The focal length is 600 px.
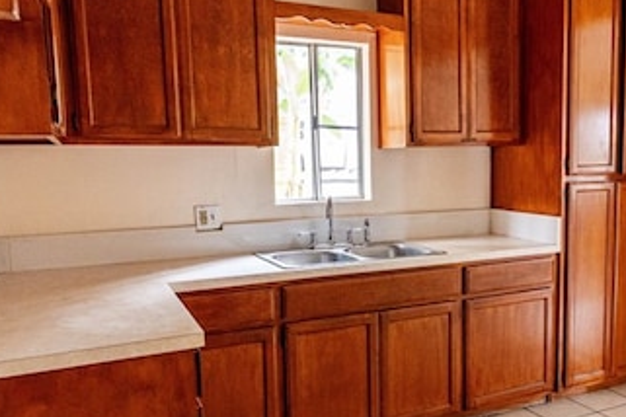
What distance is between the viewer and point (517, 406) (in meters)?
3.06

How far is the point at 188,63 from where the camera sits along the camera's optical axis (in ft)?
8.57

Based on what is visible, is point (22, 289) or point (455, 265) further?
point (455, 265)

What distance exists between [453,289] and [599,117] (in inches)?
49.2

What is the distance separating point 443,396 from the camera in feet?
9.33

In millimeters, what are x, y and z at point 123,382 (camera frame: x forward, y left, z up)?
(1632, 474, -451)

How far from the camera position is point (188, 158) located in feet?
9.65

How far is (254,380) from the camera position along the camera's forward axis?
2518 millimetres

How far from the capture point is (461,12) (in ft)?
10.1

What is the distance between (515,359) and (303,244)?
1.25 m

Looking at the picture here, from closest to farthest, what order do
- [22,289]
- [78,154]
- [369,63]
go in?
[22,289], [78,154], [369,63]

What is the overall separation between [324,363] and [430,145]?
1.23 metres

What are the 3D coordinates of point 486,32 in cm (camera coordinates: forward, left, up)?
(314, -93, 94)

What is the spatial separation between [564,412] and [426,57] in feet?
6.51

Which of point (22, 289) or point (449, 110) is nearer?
point (22, 289)

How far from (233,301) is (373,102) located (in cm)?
141

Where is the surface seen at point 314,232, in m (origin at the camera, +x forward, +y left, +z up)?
(3.10, -0.02, -0.13)

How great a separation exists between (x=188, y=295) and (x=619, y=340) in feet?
7.83

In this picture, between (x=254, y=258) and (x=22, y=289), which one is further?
(x=254, y=258)

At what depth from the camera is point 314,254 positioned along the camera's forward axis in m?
3.00

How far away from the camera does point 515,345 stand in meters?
2.99

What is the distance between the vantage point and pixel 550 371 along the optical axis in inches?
121

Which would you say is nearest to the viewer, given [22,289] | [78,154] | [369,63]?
[22,289]
